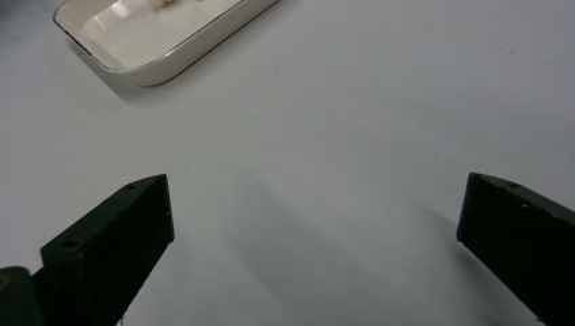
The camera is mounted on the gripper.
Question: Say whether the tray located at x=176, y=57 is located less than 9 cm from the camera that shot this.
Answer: No

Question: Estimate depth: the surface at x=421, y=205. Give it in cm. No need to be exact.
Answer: Depth: 11 cm.

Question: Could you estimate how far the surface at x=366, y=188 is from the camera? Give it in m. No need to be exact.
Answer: Around 0.12 m.

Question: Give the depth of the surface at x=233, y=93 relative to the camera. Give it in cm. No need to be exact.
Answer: Maybe 16 cm.

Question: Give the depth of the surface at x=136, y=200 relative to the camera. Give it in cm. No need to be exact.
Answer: The depth is 7 cm.

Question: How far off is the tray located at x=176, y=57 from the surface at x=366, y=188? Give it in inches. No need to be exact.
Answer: About 5 in.

